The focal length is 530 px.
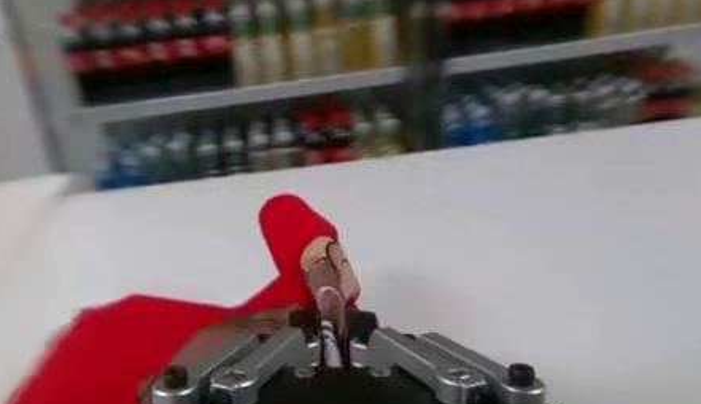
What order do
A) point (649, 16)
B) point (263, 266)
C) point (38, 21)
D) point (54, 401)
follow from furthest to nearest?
1. point (649, 16)
2. point (38, 21)
3. point (263, 266)
4. point (54, 401)

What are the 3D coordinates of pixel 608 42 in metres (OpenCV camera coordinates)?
(0.693, -0.434, 1.482)

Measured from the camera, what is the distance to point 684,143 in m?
0.605

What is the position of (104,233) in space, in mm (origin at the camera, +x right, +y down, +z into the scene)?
(-253, 32, 515)

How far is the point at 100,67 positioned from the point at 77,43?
81mm

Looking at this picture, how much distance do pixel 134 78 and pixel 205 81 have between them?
187 mm

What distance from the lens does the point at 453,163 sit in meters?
0.607

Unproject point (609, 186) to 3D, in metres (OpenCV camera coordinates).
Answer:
(0.248, -0.015, 0.530)

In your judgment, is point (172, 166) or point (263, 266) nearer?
point (263, 266)

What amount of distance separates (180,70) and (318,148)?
0.425 m

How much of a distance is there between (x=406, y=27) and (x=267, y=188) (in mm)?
896

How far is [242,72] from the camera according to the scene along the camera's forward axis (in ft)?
4.421

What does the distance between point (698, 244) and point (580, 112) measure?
1.206 meters

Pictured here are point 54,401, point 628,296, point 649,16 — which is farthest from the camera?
point 649,16

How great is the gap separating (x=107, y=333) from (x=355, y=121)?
1.228 meters

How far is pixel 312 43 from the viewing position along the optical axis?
135.3 centimetres

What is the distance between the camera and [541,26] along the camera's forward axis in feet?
4.820

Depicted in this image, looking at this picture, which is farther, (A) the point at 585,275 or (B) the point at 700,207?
(B) the point at 700,207

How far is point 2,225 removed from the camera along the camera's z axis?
54.6cm

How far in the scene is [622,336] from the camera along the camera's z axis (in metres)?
0.348

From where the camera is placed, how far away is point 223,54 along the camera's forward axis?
1332 millimetres

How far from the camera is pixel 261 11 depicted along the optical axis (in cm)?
130.9
